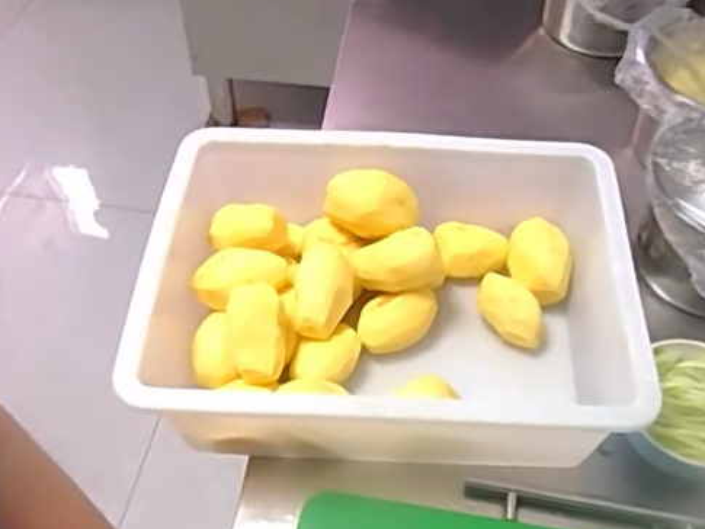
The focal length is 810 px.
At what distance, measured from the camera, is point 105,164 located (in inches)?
96.96

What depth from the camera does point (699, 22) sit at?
2.664ft

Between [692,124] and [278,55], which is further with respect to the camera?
[278,55]

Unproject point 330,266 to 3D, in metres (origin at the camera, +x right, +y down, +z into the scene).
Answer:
(-0.016, 0.002, 0.645)

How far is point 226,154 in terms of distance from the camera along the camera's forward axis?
69.6 centimetres

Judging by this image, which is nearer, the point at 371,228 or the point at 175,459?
the point at 371,228

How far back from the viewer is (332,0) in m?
1.682

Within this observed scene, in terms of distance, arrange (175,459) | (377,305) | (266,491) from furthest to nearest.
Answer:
(175,459) → (377,305) → (266,491)

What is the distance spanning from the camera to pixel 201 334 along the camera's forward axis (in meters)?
0.633

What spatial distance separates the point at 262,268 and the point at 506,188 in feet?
0.729

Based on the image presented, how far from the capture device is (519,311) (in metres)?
0.653

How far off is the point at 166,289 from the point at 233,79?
126.7cm

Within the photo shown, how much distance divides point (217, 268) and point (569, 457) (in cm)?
30.5

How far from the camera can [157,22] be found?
7.978ft

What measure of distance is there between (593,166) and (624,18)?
1.089ft

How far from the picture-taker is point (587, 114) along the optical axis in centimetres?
101.7

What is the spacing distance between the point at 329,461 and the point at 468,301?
0.195m

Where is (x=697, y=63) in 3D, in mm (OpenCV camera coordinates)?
(337, -196, 781)

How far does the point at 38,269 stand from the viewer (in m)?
1.822

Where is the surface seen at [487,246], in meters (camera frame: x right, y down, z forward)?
(0.122, -0.016, 0.724)

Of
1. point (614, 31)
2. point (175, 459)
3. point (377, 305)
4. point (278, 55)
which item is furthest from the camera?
point (278, 55)

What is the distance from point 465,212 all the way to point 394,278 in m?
0.114
